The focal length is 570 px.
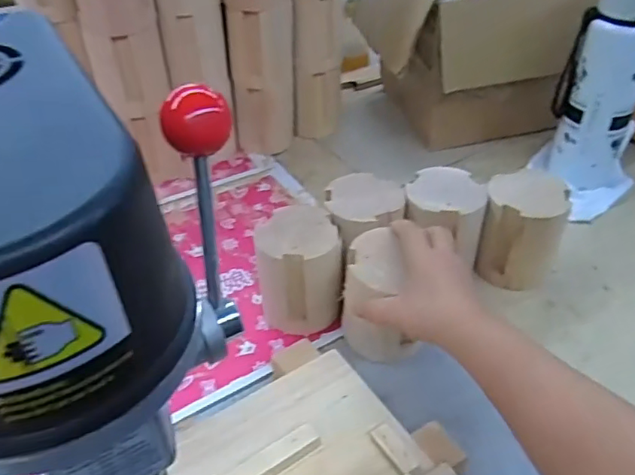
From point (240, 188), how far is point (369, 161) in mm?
176

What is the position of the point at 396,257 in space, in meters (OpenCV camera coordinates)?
(0.064, 0.016, 0.467)

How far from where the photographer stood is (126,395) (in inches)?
6.34

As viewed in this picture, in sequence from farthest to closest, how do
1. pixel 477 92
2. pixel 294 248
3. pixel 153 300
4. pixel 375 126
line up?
pixel 375 126, pixel 477 92, pixel 294 248, pixel 153 300

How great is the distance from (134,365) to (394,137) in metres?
0.68

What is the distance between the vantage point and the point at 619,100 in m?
0.62

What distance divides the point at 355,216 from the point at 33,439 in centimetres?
40.7

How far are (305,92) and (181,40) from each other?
18.3 centimetres

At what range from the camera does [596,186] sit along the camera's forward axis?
681 millimetres

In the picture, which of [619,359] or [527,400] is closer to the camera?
[527,400]

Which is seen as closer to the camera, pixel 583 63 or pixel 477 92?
pixel 583 63

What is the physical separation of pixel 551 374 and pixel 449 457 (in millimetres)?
117

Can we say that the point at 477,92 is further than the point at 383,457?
Yes

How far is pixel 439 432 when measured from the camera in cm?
43.8

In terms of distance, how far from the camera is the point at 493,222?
21.68 inches

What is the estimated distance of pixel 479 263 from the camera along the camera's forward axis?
0.59m

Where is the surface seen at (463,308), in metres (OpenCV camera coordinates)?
(0.103, 0.050, 0.403)

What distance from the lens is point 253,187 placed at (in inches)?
28.74

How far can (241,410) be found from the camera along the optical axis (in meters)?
0.46

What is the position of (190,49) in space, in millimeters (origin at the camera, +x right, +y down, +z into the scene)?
(-147, -217, 661)

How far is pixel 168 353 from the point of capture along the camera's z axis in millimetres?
170

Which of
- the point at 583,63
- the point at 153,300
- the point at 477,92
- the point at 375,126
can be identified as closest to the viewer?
the point at 153,300

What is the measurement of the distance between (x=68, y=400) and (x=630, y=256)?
0.61 metres
